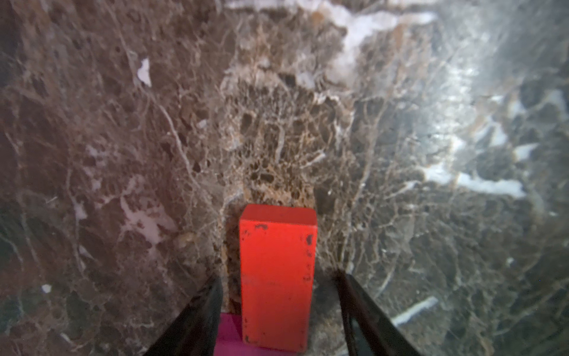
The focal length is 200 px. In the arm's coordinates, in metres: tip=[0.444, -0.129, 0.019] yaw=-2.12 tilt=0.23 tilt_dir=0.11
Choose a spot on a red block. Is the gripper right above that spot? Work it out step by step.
Red block: pixel (277, 277)
Where the gripper would land: (279, 285)
Offset right in the picture ≈ 0.002 m
Offset up in the picture ≈ 0.016 m
Picture right, in the arm's axes = (cos(yaw), sin(yaw)) = (cos(-2.12), sin(-2.12)) = (-0.522, -0.853)
Picture up, in the arm's axes = (-sin(yaw), cos(yaw)) = (0.853, -0.522)
Move = offset right · picture right + offset up · picture up = 0.002 · (-0.522, -0.853) + 0.016 · (0.853, -0.522) = (0.013, -0.010) m
Target = tip + move = (0.444, -0.129) + (0.013, -0.010) = (0.457, -0.139) m
Length of the move = √(0.013² + (-0.010)²) = 0.016 m
Lined up (within 0.02 m)? 0.016 < 0.02, so yes
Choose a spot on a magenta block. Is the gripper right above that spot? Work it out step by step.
Magenta block: pixel (227, 333)
Where the gripper would land: (279, 285)
Offset right in the picture ≈ -0.024 m
Offset up in the picture ≈ -0.023 m
Picture right, in the arm's axes = (cos(yaw), sin(yaw)) = (cos(-2.12), sin(-2.12)) = (-0.522, -0.853)
Picture up, in the arm's axes = (-sin(yaw), cos(yaw)) = (0.853, -0.522)
Move = offset right · picture right + offset up · picture up = -0.024 · (-0.522, -0.853) + (-0.023) · (0.853, -0.522) = (-0.007, 0.032) m
Target = tip + move = (0.444, -0.129) + (-0.007, 0.032) = (0.437, -0.097) m
Length of the move = √((-0.007)² + 0.032²) = 0.033 m
Lined up (within 0.02 m)? 0.033 ≥ 0.02, so no
